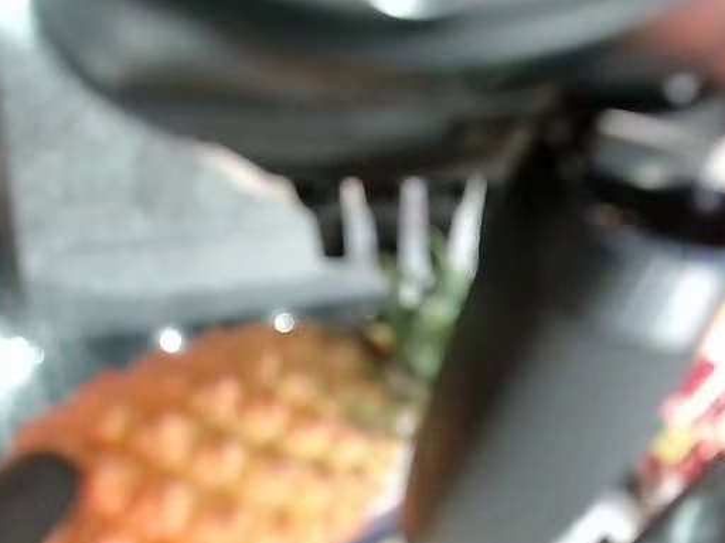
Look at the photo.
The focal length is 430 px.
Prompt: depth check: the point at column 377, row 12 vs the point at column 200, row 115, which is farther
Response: The point at column 200, row 115.

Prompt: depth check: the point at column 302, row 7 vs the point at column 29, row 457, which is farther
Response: The point at column 29, row 457.

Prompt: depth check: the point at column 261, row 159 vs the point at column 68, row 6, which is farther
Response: The point at column 261, row 159.

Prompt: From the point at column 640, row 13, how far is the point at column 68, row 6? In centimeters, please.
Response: 8.8 cm.

